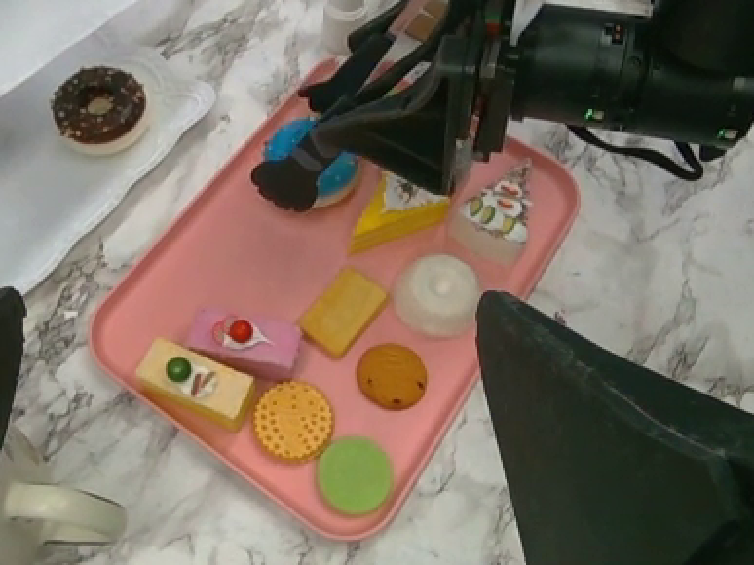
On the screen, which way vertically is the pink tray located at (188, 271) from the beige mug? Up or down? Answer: up
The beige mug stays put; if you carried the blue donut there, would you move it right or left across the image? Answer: left
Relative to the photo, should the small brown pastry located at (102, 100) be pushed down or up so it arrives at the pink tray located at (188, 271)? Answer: down
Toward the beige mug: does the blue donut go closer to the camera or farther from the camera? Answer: closer
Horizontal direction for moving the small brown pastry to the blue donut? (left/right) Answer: right
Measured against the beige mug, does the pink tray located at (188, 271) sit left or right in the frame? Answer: right
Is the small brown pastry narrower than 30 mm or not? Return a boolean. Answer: false
